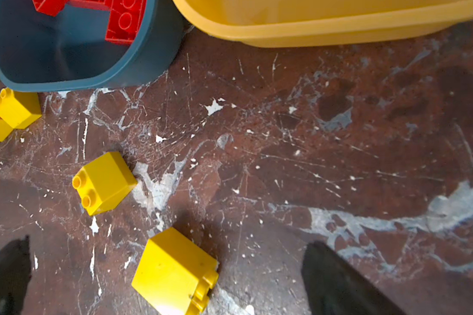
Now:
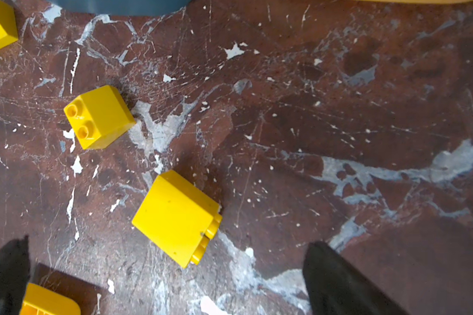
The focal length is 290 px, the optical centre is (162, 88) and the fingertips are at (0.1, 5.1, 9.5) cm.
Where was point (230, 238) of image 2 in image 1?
[231, 295]
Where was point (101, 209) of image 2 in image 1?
[117, 266]
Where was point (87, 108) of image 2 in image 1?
[89, 178]
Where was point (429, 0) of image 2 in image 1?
[396, 37]
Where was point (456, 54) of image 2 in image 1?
[437, 86]
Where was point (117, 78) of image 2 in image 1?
[118, 143]
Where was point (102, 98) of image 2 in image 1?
[103, 165]
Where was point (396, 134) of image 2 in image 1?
[383, 179]
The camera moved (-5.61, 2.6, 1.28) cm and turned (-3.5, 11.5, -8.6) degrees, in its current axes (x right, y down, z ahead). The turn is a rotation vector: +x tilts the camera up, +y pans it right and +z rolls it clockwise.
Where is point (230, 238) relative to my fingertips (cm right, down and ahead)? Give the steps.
Same point in image 1: (231, 295)
Lens distortion: small
With the camera's turn undone = (231, 295) rotated by (3.5, -11.5, 8.6) degrees = (142, 270)
Disparity in x = 142 - 230 = -88 px
Pixels from centre = 142 - 162 = -20 px
Depth = (focal length · move right - pixels from centre · move ahead) / disparity = (290 · (-5.61) - (-20) · 1.28) / (-88) = (-1626.9 - (-25.6)) / (-88) = -1601.3 / (-88) = 18.2 cm
Right of the camera ≈ 4.3 cm
Down from the camera ≈ 8.8 cm
Offset = (right, down, depth) - fingertips = (4.3, 8.8, 18.2) - (0.1, 5.1, 9.5) = (4.2, 3.7, 8.7) cm
Between the fingers? no
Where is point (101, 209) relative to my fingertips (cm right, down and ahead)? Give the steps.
Same point in image 1: (117, 266)
Lens distortion: small
With the camera's turn undone = (117, 266) rotated by (3.5, -11.5, 8.6) degrees = (31, 239)
Disparity in x = 31 - 101 = -70 px
Pixels from centre = 31 - 162 = -131 px
Depth = (focal length · move right - pixels from centre · move ahead) / disparity = (290 · (-5.61) - (-131) · 1.28) / (-70) = (-1626.9 - (-167.68)) / (-70) = -1459.22 / (-70) = 20.8 cm
Right of the camera ≈ -4.4 cm
Down from the camera ≈ 8.1 cm
Offset = (right, down, depth) - fingertips = (-4.4, 8.1, 20.8) - (0.1, 5.1, 9.5) = (-4.5, 3.0, 11.3) cm
Between the fingers? no
